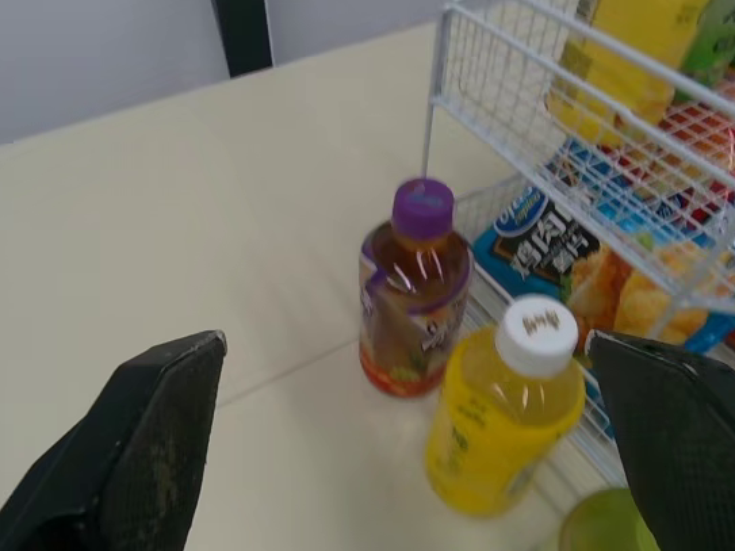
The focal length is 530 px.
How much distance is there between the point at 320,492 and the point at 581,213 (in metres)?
0.22

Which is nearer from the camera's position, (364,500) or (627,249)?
(627,249)

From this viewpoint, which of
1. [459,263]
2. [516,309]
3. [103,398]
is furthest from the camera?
[459,263]

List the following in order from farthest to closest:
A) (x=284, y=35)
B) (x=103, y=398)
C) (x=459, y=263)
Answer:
(x=284, y=35) → (x=459, y=263) → (x=103, y=398)

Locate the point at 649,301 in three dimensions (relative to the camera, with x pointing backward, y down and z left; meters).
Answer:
(-0.302, 0.015, -0.160)

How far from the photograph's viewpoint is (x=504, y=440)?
230mm

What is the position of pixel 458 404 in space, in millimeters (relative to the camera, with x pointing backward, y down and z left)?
(-242, 59, -41)

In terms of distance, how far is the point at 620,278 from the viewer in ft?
1.03

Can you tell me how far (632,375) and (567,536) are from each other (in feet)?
0.45

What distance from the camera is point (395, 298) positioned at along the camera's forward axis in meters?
0.28

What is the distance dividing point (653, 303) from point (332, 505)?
220 millimetres

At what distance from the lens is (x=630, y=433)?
0.09 meters

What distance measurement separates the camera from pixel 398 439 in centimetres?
34.0

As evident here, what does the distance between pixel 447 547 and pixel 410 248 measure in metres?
0.17

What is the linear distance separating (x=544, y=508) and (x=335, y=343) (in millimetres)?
175

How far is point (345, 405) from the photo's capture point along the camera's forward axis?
0.36 metres

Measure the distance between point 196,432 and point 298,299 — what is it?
334 mm

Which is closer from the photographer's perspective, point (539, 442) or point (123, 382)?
point (123, 382)

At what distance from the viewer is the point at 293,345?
1.273ft

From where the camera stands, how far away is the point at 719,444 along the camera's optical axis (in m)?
0.07

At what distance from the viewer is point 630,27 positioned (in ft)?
0.80

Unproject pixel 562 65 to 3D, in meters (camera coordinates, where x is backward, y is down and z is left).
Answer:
(-0.282, -0.109, -0.102)

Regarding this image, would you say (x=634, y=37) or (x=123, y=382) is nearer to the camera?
(x=123, y=382)
